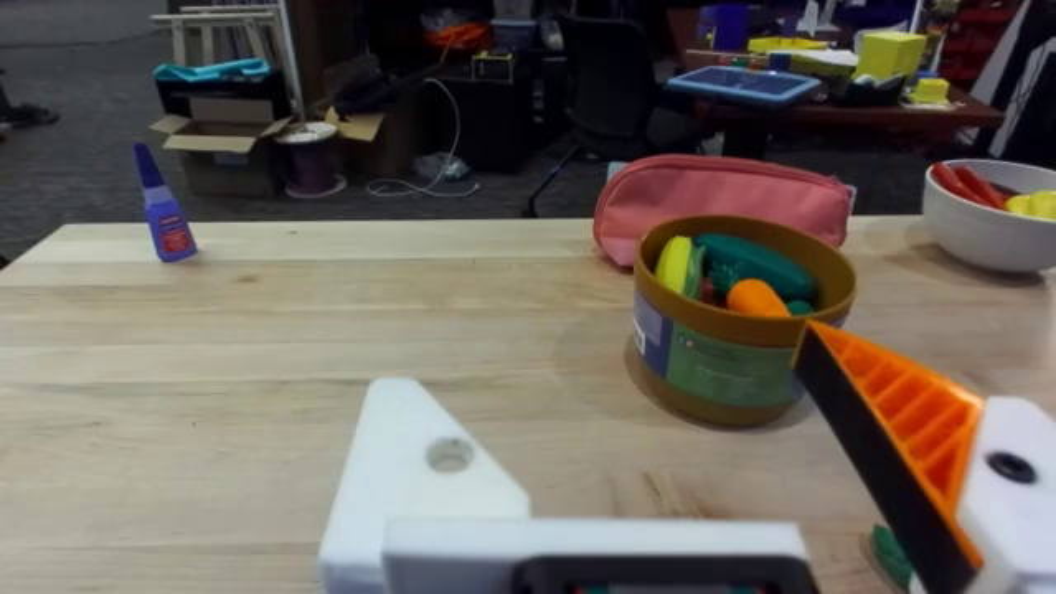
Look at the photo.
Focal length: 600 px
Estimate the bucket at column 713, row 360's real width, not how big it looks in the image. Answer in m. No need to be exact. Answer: Something like 0.13m.
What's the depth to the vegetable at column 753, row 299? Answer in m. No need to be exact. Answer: 0.37m from the camera.
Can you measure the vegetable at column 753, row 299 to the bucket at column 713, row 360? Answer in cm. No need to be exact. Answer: About 5cm apart.
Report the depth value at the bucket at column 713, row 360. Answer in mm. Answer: 367mm.
